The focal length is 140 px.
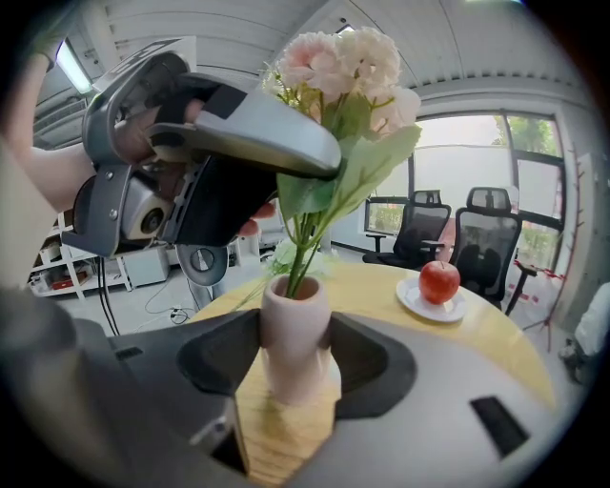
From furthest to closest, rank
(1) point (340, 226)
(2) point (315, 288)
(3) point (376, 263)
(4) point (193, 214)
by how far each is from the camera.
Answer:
(1) point (340, 226) → (3) point (376, 263) → (4) point (193, 214) → (2) point (315, 288)

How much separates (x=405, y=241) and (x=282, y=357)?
5.259ft

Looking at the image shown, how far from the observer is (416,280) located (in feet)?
0.925

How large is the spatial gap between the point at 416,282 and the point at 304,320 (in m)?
0.347

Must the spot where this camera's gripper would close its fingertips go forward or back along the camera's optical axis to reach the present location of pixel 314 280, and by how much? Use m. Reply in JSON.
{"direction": "back", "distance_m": 0.022}

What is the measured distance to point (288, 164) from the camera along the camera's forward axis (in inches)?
3.36

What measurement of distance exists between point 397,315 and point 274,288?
24.2cm

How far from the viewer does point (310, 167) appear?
3.41 inches

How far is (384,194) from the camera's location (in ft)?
8.265

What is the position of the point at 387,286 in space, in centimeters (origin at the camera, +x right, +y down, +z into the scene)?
(20.2, 9.9, 29.3)

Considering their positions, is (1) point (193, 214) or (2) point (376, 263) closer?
(1) point (193, 214)

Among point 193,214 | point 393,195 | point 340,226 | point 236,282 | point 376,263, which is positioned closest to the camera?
point 193,214

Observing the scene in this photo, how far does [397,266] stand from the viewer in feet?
3.479

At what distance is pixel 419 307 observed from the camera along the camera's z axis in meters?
0.207

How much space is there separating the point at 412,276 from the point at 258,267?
2.113 metres

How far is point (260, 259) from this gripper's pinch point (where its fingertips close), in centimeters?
239.1

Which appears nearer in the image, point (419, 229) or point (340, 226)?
point (419, 229)

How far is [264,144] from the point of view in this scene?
7.0 cm

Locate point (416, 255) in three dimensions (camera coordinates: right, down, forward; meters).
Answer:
(1.082, 0.116, 1.107)

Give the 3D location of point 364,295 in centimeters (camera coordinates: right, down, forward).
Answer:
(13.5, 10.9, 27.3)

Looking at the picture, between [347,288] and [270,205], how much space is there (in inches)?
10.50

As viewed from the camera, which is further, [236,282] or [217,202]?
[236,282]

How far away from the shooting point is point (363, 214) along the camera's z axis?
9.257 feet

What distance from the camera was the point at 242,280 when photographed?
5.815ft

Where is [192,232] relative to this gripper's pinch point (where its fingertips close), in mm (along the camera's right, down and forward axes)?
(-85, -63, 1)

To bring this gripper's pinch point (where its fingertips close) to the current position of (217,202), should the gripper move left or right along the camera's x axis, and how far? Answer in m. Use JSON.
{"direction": "left", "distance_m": 0.059}

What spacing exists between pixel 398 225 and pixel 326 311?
9.848ft
